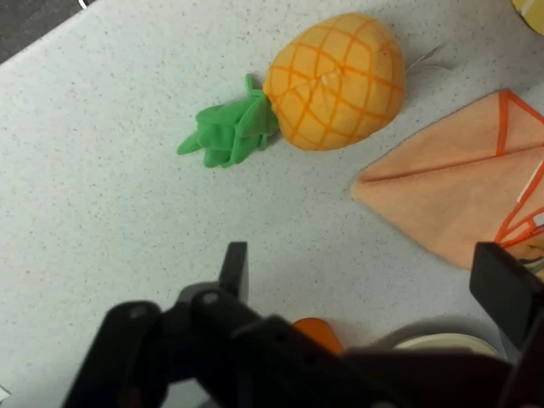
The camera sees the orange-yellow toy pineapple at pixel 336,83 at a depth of 265 millimetres.
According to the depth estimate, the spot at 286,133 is 312 millimetres from the camera.
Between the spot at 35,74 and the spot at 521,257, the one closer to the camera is the spot at 35,74.
